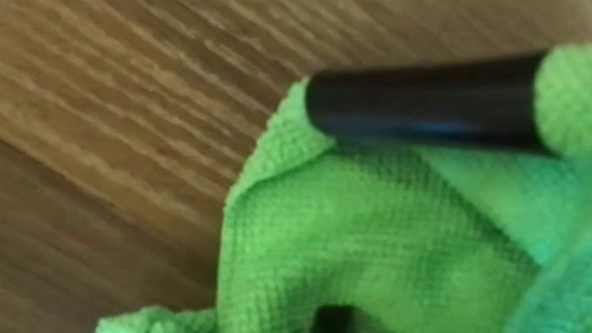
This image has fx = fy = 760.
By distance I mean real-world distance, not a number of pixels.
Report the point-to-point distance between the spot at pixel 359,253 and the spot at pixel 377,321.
0.6 inches.
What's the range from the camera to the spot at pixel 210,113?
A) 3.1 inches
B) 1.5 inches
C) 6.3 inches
C
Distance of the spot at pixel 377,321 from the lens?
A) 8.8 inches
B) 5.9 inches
B
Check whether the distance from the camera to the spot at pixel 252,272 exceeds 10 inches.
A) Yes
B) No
B
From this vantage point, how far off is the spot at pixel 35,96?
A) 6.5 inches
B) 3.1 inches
A
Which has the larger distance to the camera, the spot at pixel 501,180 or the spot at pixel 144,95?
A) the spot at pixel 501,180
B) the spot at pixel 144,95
B
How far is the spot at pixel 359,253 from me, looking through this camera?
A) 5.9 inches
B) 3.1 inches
A
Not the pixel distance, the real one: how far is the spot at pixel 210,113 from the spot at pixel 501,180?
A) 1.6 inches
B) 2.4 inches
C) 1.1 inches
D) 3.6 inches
B
